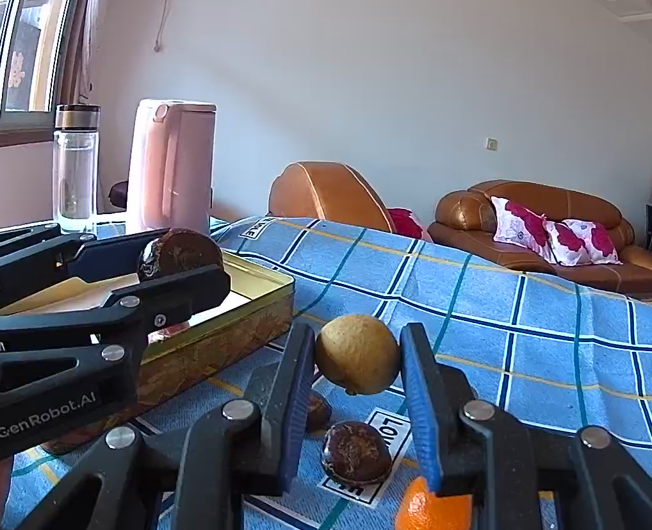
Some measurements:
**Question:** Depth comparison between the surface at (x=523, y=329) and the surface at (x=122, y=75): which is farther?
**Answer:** the surface at (x=122, y=75)

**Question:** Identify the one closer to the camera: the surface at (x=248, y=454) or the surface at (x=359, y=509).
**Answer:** The surface at (x=248, y=454) is closer to the camera.

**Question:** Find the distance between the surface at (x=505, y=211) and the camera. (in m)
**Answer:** Depth: 2.4 m.

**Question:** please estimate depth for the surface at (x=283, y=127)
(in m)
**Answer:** Roughly 2.5 m from the viewpoint.

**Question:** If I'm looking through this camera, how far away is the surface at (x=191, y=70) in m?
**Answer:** The surface at (x=191, y=70) sits about 2.2 m away.

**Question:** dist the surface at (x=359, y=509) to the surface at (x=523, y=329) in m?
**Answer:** I'd say 0.3 m.

